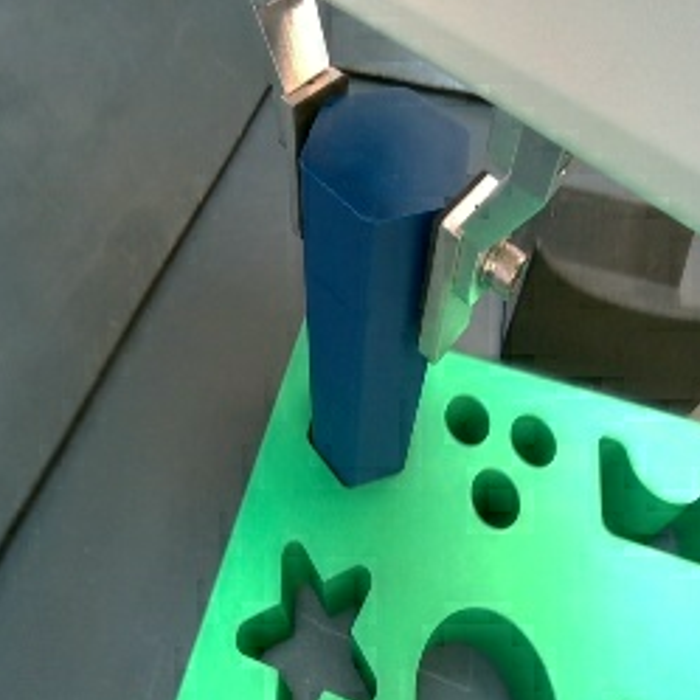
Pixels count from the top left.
The distance from the camera to the point at (175, 71) is 358 mm.
The depth of the point at (203, 403) is 276 mm.
The distance between the lens and the point at (493, 403) is 219 mm.
